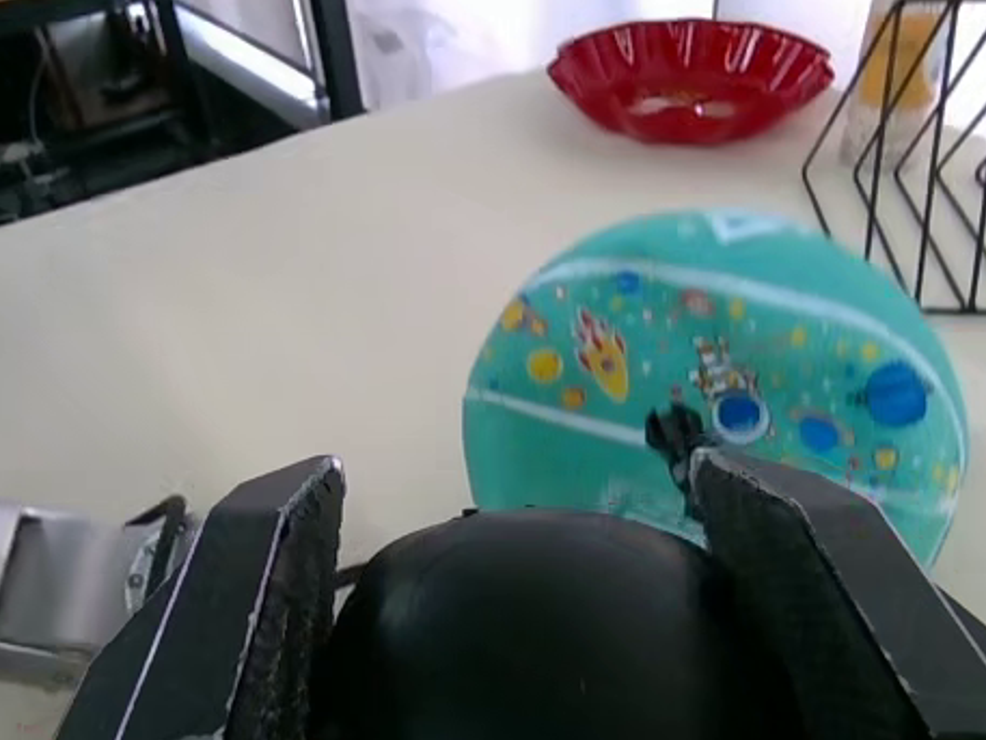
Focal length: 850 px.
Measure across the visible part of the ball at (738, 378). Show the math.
Real size ≈ 15.9 cm
Edge pixels: (482, 347), (962, 405)
Size in pixels = √((962 - 482)² + (405 - 347)²) = 483 px
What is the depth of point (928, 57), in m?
0.58
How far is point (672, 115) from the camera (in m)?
0.68
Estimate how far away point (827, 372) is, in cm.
25.2
